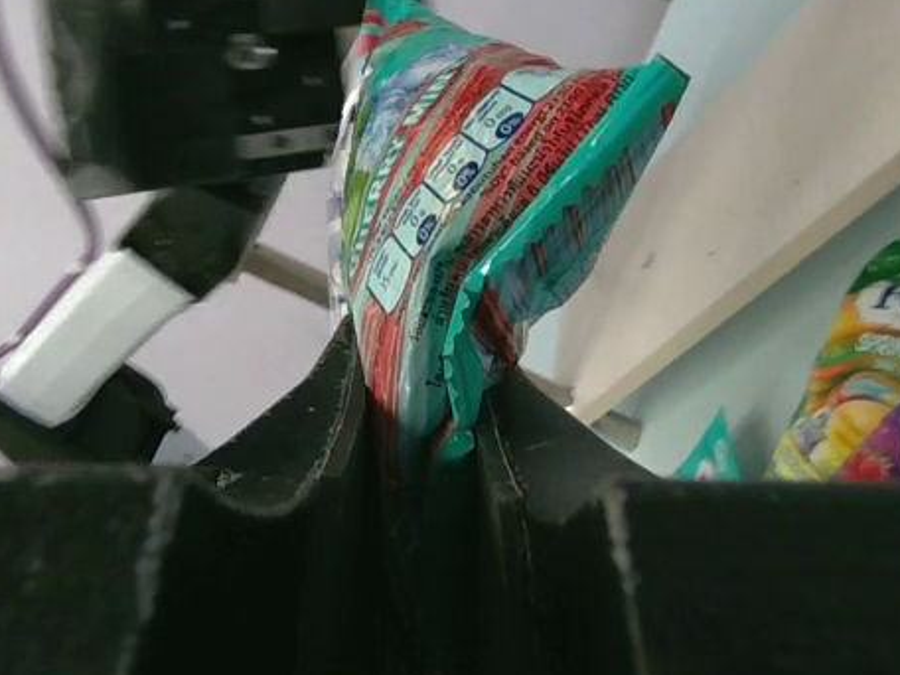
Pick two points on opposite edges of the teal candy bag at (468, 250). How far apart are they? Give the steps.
Physical size ~ 6.5 cm
Edge pixels: (405, 485), (523, 52)
Size in pixels = sqrt((523 - 405)**2 + (485 - 52)**2) = 449 px
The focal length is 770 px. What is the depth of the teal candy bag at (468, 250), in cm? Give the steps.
Depth = focal length * physical size / size in pixels = 770 * 6.5 / 449 = 11.1 cm
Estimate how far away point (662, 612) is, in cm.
3.0
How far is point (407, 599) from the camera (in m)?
0.10
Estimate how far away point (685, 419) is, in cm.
55.5
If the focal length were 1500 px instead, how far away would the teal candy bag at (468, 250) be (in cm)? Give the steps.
Depth = focal length * physical size / size in pixels = 1500 * 6.5 / 449 = 21.7 cm
